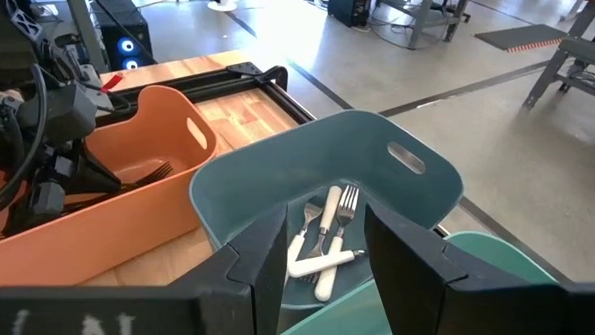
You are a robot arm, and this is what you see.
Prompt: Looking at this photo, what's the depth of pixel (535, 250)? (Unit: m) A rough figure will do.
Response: Around 1.51 m.

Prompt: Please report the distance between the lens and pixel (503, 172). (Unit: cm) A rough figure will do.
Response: Somewhere near 190 cm.

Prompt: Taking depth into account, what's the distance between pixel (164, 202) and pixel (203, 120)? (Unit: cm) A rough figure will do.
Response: Roughly 11 cm.

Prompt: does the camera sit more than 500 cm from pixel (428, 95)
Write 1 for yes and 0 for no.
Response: 0

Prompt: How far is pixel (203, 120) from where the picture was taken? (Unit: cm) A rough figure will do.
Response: 40 cm or so.

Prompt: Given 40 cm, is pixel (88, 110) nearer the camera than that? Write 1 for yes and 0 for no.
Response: 1

